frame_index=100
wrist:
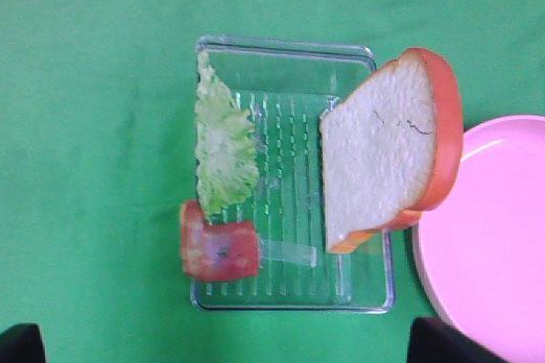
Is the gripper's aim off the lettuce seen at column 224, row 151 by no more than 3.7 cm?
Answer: yes
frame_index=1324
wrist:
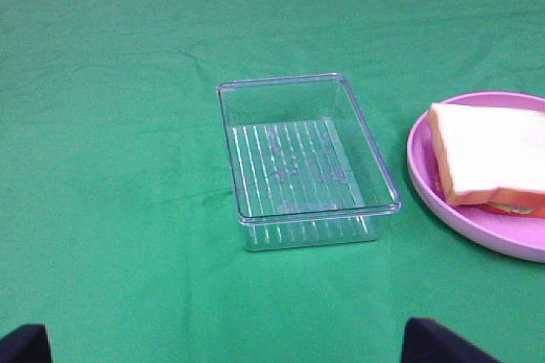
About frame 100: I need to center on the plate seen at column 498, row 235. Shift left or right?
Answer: right
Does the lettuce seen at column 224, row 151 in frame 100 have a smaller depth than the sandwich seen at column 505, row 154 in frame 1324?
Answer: yes
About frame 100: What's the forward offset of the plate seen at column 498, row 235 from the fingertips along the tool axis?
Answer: 28.0 cm
